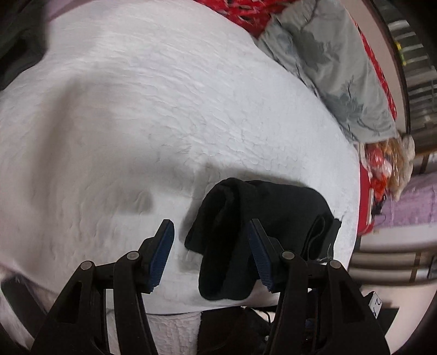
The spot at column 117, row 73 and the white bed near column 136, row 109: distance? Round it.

6 centimetres.

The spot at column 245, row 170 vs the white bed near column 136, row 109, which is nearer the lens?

The white bed near column 136, row 109.

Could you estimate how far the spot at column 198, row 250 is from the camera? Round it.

15 centimetres.

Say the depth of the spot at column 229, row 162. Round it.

19 centimetres.

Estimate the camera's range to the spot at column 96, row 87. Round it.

12 centimetres.

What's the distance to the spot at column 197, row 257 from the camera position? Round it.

16 centimetres.

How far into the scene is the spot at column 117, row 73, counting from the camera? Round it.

13 centimetres.

